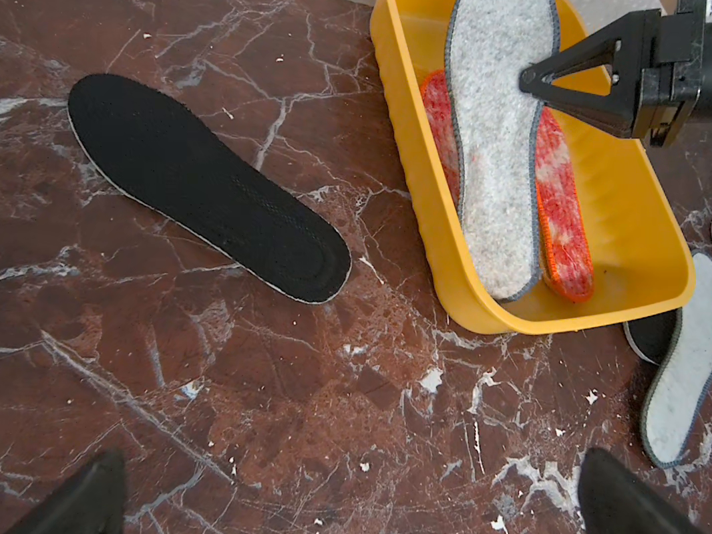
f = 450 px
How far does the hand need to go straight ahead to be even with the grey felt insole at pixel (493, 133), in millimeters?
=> 262 millimetres
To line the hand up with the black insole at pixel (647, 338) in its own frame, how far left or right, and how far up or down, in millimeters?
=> 280 millimetres to the right and 203 millimetres down
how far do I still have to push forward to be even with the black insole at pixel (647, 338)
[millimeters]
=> 273 millimetres
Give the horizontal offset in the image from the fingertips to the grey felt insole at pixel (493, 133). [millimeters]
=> 103 millimetres to the right
